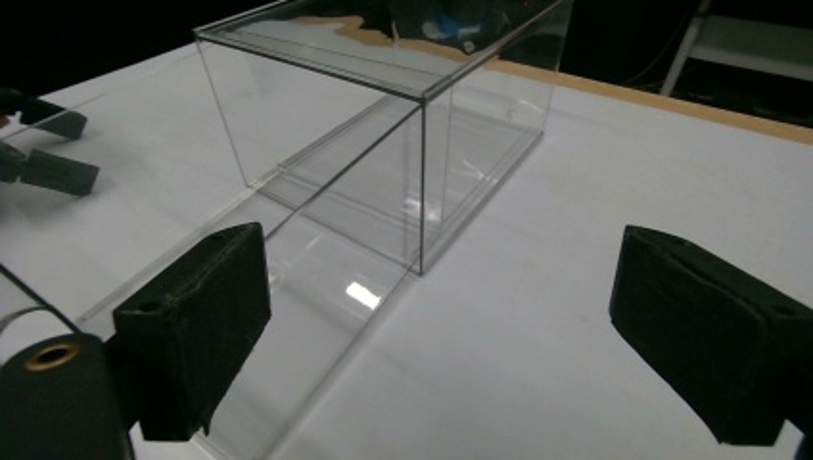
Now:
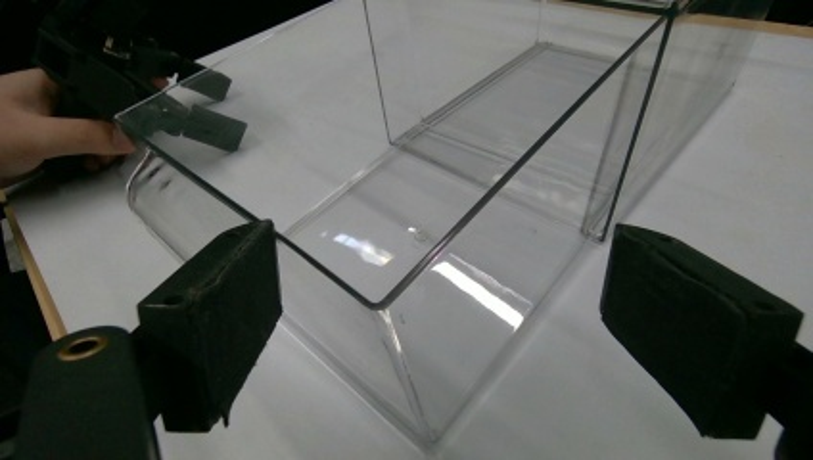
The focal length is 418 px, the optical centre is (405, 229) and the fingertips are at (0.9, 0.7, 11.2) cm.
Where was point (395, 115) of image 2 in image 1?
[249, 161]
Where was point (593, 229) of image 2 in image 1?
[414, 262]
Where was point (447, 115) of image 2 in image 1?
[303, 160]
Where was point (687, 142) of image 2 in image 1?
[503, 182]
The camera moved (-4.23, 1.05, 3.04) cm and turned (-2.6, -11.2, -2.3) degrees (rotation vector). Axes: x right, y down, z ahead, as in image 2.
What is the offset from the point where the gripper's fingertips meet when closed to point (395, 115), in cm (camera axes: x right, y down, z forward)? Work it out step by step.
Same point in image 1: (249, 161)
Lens distortion: small
Without the rotation = (249, 161) rotated by (2.6, 11.2, 2.3) degrees = (339, 141)
Disparity in x = 339 - 395 = -56 px
Pixels from centre = 339 - 405 = -66 px
Depth = (focal length × move right - pixels from centre × move ahead) / disparity = (418 × (-4.23) - (-66) × 3.04) / (-56) = (-1768.14 - (-200.64)) / (-56) = -1567.5 / (-56) = 28.0 cm
Right of the camera = (x - centre x) × depth / focal length = (395 - 405) × 28.0 / 418 = -0.7 cm
Down from the camera = (y - centre y) × depth / focal length = (115 - 229) × 28.0 / 418 = -7.6 cm
Offset = (right, down, depth) - fingertips = (-0.7, -7.6, 28.0) - (0.9, 0.7, 11.2) = (-1.6, -8.3, 16.8) cm
If I closed now, would that point be between the fingertips? no
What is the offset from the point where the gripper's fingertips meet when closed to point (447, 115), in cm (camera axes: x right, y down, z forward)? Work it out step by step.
Same point in image 1: (303, 160)
Lens distortion: small
Without the rotation = (303, 160) rotated by (2.6, 11.2, 2.3) degrees = (389, 140)
Disparity in x = 389 - 447 = -58 px
Pixels from centre = 389 - 405 = -16 px
Depth = (focal length × move right - pixels from centre × move ahead) / disparity = (418 × (-4.23) - (-16) × 3.04) / (-58) = (-1768.14 - (-48.64)) / (-58) = -1719.5 / (-58) = 29.6 cm
Right of the camera = (x - centre x) × depth / focal length = (447 - 405) × 29.6 / 418 = 3.0 cm
Down from the camera = (y - centre y) × depth / focal length = (115 - 229) × 29.6 / 418 = -8.1 cm
Offset = (right, down, depth) - fingertips = (3.0, -8.1, 29.6) - (0.9, 0.7, 11.2) = (2.1, -8.8, 18.4) cm
If I closed now, would that point be between the fingertips? no
